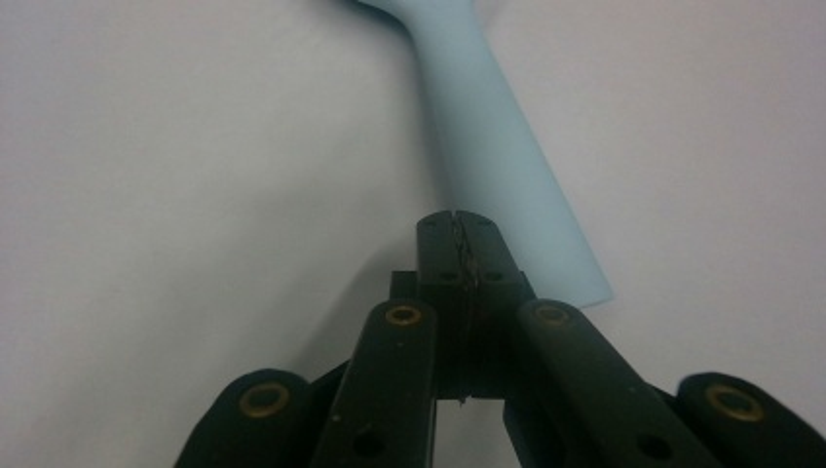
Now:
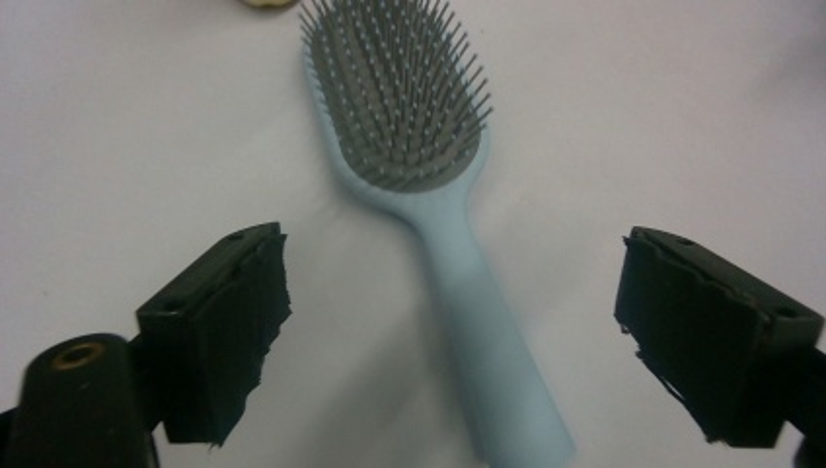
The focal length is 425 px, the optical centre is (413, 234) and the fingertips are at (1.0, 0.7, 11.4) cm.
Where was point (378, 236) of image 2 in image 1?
[368, 50]
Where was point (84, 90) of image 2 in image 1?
out of view
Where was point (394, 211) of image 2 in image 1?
[382, 5]
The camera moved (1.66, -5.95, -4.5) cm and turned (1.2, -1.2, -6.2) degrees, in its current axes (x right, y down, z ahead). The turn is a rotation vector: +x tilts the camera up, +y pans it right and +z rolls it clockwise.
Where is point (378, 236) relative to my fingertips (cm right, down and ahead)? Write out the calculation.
In image 1: (368, 50)
Lens distortion: small
With the camera's turn undone = (368, 50) rotated by (-1.2, 1.2, 6.2) degrees = (397, 57)
Disparity in y = 57 − 236 = -179 px
Pixels from centre = 57 − 234 = -177 px
Depth = (focal length × move down − pixels from centre × move ahead) / disparity = (425 × (-5.95) − (-177) × (-4.5)) / (-179) = (-2528.75 − 796.5) / (-179) = -3325.25 / (-179) = 18.6 cm
Right of the camera = (x − centre x) × depth / focal length = (378 − 413) × 18.6 / 425 = -1.5 cm
Down from the camera = (y − centre y) × depth / focal length = (236 − 234) × 18.6 / 425 = 0.1 cm
Offset = (right, down, depth) − fingertips = (-1.5, 0.1, 18.6) − (1.0, 0.7, 11.4) = (-2.5, -0.6, 7.2) cm
Between the fingers? no
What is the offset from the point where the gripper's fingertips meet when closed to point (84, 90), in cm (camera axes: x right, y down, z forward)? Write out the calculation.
In image 1: out of view, so can't triangulate
Depth ≈ 21.1 cm
Right of the camera ≈ -16.5 cm
Down from the camera ≈ -7.2 cm
Offset = (right, down, depth) − fingertips = (-16.5, -7.2, 21.1) − (1.0, 0.7, 11.4) = (-17.5, -7.9, 9.7) cm
Between the fingers? no
